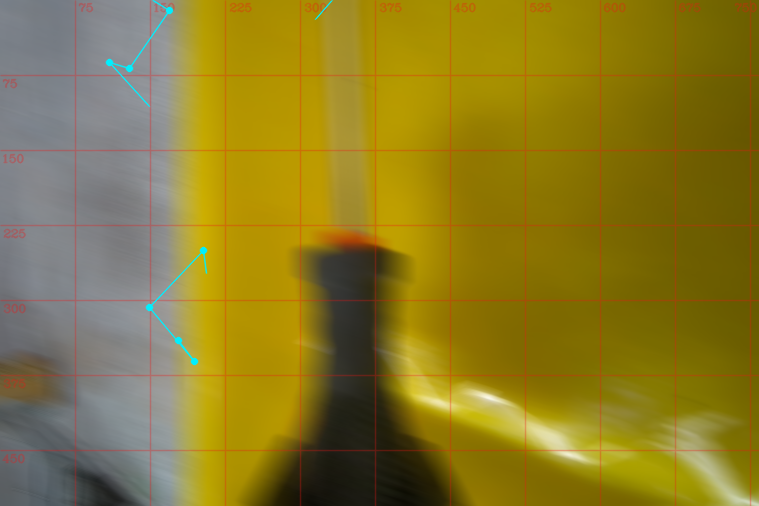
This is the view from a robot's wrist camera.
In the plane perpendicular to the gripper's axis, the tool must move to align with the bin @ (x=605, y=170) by 8.0 centimetres right and 6.9 centimetres up.
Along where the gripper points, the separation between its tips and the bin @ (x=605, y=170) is 4.1 centimetres.
